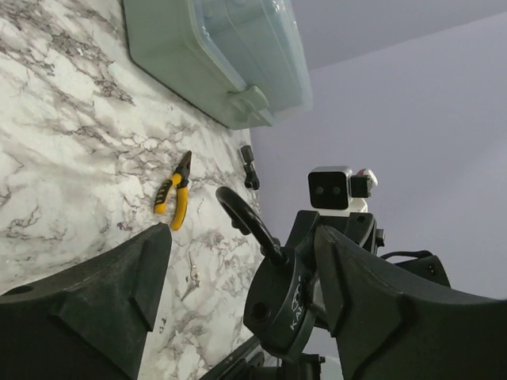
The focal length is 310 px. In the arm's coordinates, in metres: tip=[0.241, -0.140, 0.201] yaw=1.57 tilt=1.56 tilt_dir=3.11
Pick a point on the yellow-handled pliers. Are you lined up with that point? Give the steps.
Yellow-handled pliers: pixel (178, 180)
Spot straight below the gripper: left of the image
Gap right in the image ≈ 0.173 m
Gap up in the image ≈ 0.224 m
Image right, in the arm's axes = (cos(yaw), sin(yaw)) = (cos(1.57), sin(1.57)) = (0.001, 1.000)
Image up, in the arm's axes = (-sin(yaw), cos(yaw)) = (-1.000, 0.001)
Move = gap right × image right + gap up × image up = 0.173 × (0.001, 1.000) + 0.224 × (-1.000, 0.001) = (-0.224, 0.173) m
Target = tip + move = (0.241, -0.140) + (-0.224, 0.173) = (0.017, 0.033) m
Distance to move = √((-0.224)² + 0.173²) = 0.283 m
Lined up (within 0.02 m)? 0.283 ≥ 0.02, so no
